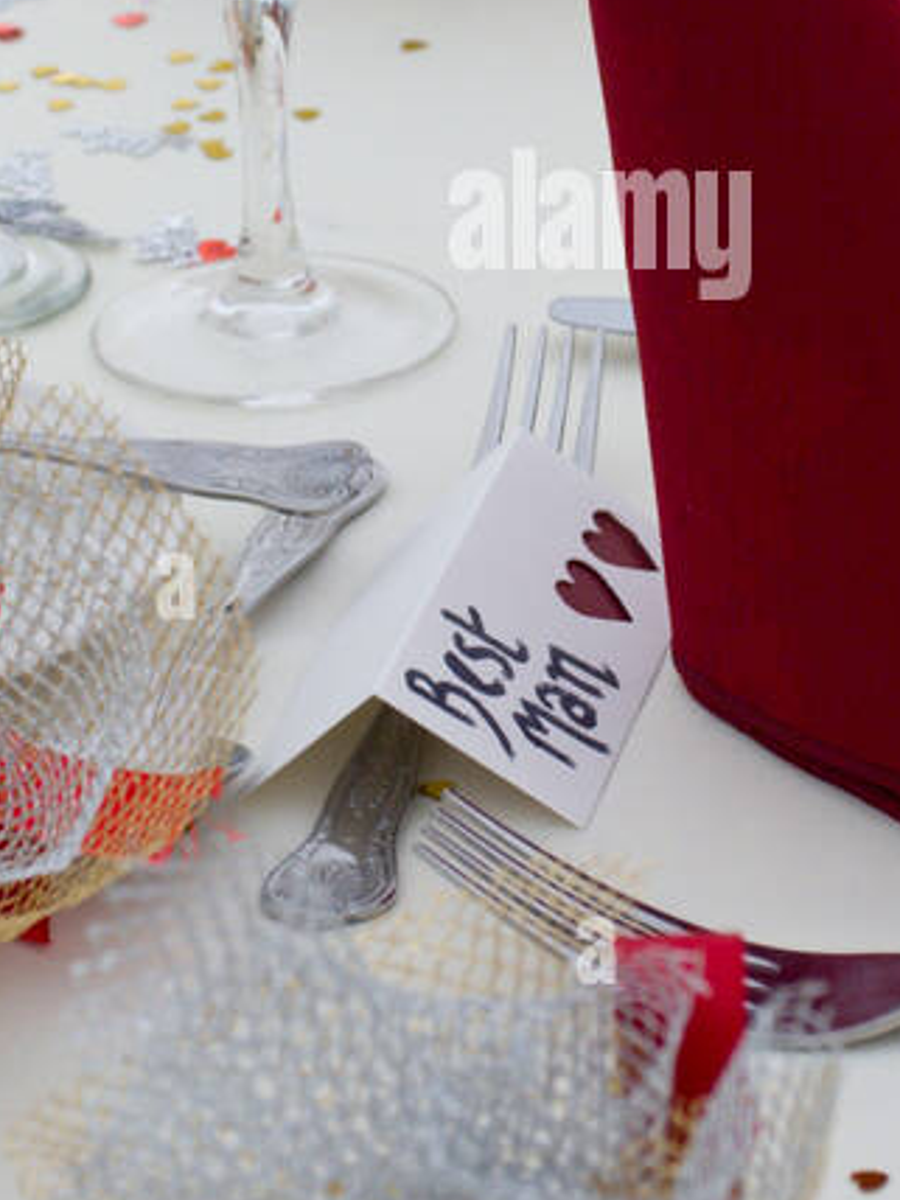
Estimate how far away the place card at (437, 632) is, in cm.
82.1
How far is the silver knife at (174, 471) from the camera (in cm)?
91.5
